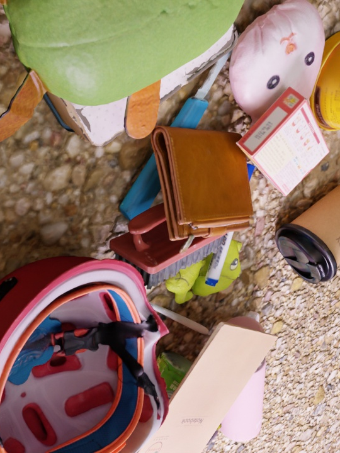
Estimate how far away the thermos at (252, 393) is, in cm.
82.4
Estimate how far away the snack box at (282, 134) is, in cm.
63.2
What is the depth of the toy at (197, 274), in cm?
68.8
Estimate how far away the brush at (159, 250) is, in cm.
59.8
